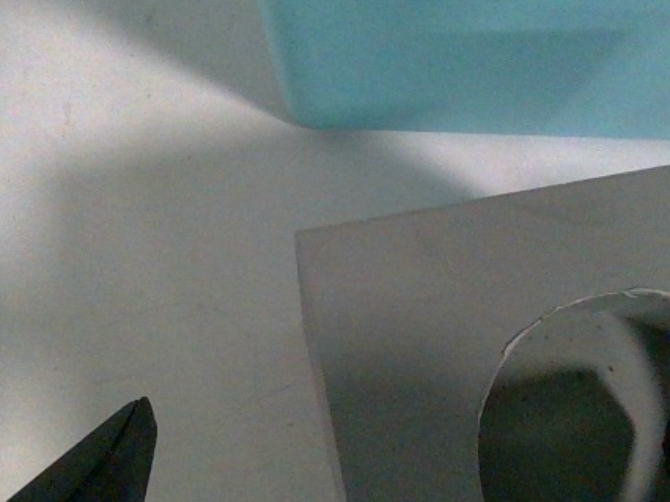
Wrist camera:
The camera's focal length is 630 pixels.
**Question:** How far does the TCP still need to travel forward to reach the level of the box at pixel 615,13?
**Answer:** About 55 millimetres.

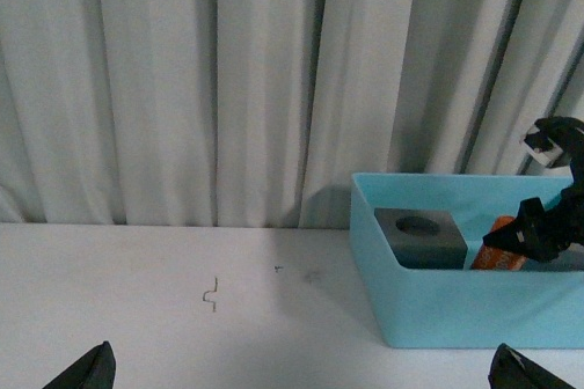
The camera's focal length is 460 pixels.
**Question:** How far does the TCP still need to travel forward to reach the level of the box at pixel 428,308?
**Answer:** About 277 millimetres.

